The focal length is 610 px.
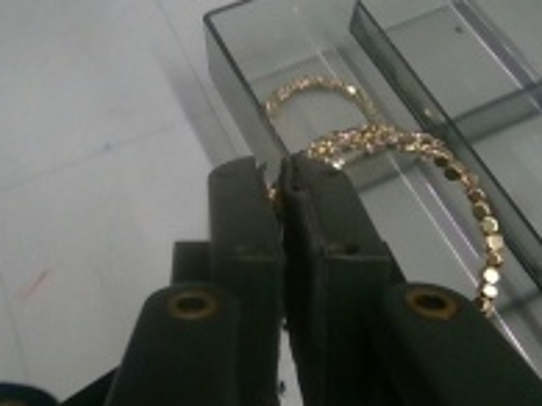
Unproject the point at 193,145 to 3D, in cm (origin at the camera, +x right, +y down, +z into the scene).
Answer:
(-2.9, -2.1, 22.3)

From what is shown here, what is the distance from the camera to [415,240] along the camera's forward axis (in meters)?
0.208

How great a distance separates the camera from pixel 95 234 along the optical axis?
0.206 metres

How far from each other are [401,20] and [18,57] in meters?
0.157

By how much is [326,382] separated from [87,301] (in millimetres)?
136

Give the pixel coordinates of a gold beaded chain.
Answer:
[487, 232]

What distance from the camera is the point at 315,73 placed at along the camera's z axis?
0.235 m

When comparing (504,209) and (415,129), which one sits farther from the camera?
(415,129)

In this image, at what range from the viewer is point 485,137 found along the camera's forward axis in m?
0.227

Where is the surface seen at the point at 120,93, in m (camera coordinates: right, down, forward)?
(-0.059, -0.043, 0.231)

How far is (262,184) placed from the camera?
10.4 centimetres

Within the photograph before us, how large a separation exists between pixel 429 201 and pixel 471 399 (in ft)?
0.530

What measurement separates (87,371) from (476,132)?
0.512ft

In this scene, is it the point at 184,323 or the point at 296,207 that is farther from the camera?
the point at 296,207

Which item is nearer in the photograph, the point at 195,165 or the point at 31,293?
the point at 31,293

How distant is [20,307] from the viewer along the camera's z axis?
19.5 centimetres

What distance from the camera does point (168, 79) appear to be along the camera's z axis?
235mm

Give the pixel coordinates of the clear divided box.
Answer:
[521, 120]

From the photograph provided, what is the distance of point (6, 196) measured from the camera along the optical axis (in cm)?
21.1
